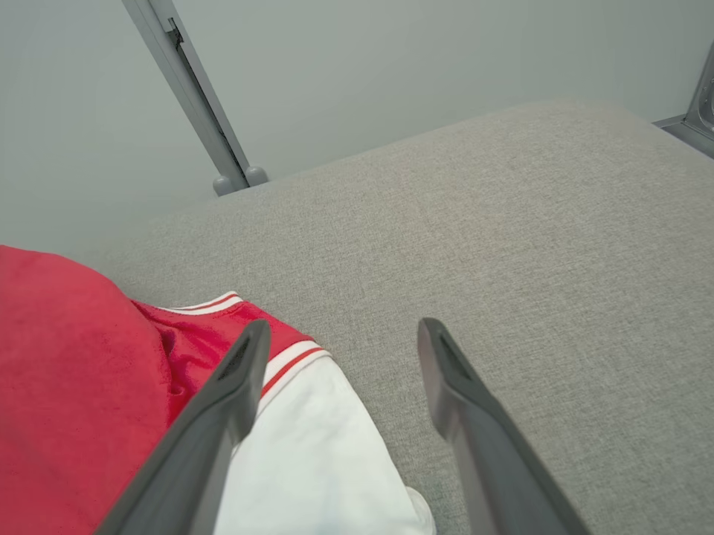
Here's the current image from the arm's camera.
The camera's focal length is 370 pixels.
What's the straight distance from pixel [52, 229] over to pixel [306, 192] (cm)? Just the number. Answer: 69.1
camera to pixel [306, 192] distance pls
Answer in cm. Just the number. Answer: 38.1
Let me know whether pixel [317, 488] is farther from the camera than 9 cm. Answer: Yes
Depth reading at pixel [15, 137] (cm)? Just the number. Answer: 61.4
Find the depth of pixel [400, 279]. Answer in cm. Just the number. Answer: 26.0
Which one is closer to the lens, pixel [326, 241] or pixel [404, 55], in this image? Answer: pixel [326, 241]
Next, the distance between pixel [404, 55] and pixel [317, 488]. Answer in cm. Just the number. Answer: 67.1
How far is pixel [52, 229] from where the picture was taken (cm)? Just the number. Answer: 73.7
